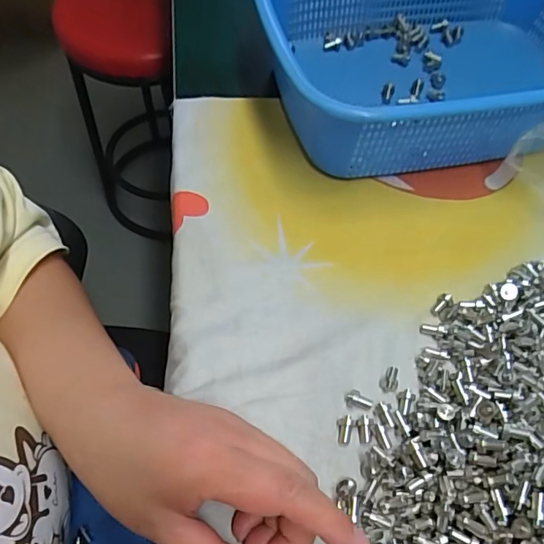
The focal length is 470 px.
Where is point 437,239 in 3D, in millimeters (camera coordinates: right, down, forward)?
(116, -20, 339)

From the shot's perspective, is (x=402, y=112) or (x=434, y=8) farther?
(x=434, y=8)

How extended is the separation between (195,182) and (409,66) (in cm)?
21.9

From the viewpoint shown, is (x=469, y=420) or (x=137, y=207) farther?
(x=137, y=207)

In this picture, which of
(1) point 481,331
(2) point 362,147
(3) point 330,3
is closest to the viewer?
(1) point 481,331

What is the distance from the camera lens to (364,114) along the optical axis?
306 mm

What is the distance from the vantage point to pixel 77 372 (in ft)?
0.80

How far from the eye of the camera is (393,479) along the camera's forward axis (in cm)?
23.7

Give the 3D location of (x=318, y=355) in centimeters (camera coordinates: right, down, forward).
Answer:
(2.9, 5.3, 28.3)

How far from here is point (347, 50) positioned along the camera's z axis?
0.47 metres

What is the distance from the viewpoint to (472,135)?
34.9cm

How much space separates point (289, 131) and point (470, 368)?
0.24 metres

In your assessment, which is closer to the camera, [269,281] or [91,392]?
[91,392]

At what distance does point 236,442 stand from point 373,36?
1.332 feet

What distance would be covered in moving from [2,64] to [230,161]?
193.9 centimetres

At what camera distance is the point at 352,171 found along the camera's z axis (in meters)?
0.36

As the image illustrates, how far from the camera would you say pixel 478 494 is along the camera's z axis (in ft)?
0.73

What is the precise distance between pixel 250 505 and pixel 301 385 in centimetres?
10.0

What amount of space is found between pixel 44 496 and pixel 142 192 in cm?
109.8

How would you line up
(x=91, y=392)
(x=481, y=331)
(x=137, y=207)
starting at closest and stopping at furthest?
1. (x=91, y=392)
2. (x=481, y=331)
3. (x=137, y=207)

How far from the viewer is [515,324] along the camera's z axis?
0.29 m

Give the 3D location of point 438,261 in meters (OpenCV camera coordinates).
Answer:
(0.115, -0.005, 0.328)

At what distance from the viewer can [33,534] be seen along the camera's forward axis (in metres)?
0.21
